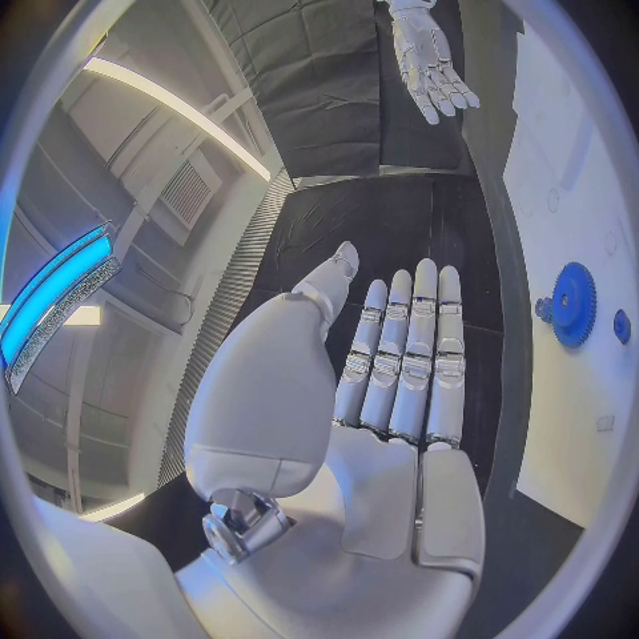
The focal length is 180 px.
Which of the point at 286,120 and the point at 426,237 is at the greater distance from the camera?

the point at 286,120

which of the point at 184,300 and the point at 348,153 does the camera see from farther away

the point at 184,300

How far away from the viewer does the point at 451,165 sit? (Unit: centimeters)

81.5 centimetres

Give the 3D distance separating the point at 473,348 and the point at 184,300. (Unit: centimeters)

200.7 centimetres

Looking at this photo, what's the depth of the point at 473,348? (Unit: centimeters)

56.7 centimetres

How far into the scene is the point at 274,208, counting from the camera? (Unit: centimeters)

144.7 centimetres

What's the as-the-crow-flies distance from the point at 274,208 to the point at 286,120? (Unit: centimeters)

62.6 centimetres

